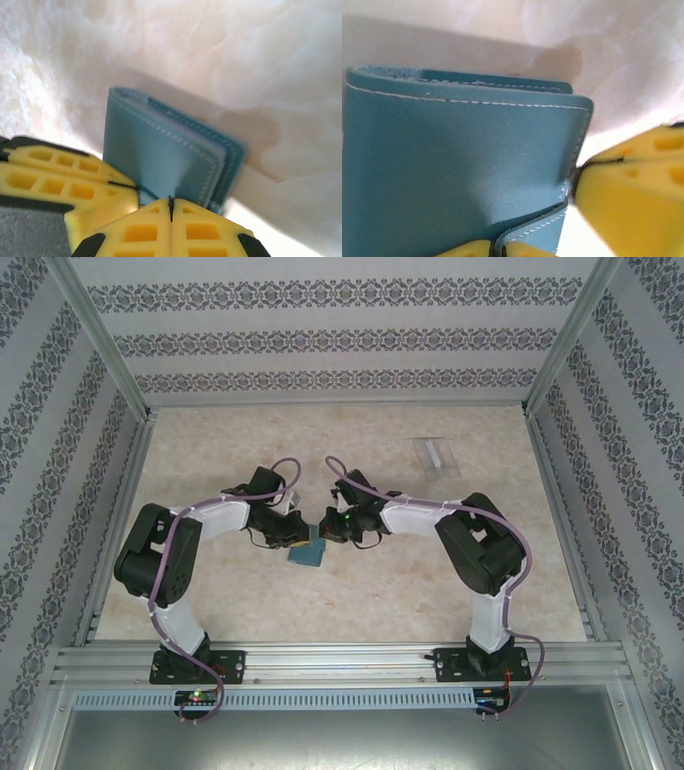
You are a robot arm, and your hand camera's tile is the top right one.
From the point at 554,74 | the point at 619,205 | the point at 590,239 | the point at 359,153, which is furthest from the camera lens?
the point at 590,239

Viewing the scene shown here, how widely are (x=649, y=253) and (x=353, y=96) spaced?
0.264 ft

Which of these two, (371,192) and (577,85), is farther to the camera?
(577,85)

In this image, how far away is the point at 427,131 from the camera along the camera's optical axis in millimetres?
70

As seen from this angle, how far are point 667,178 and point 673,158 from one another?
0.01 m

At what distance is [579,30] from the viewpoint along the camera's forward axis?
11.8 cm

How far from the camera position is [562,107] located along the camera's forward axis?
93 millimetres

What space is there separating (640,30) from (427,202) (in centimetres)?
11.7

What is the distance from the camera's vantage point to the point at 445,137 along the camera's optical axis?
0.239 feet

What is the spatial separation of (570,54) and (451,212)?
71 millimetres

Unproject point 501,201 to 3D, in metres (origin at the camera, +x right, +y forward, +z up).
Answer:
(-0.003, 0.090, -0.020)

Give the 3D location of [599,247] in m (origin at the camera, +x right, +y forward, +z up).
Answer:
(0.050, 0.189, -0.069)

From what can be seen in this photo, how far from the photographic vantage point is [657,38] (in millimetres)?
154

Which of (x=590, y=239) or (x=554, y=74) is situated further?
(x=590, y=239)

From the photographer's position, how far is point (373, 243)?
0.07 m

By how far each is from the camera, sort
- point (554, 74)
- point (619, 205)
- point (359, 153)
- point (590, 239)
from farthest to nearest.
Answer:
point (590, 239) > point (554, 74) > point (619, 205) > point (359, 153)

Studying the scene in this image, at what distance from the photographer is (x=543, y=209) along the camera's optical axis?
104 millimetres

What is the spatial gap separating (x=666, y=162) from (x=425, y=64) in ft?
0.24

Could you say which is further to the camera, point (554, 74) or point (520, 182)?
point (554, 74)

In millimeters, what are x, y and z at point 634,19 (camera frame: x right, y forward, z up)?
(50, 137, 45)

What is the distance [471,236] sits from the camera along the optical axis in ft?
0.29

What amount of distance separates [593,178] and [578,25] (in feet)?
0.18

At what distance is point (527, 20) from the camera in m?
0.10
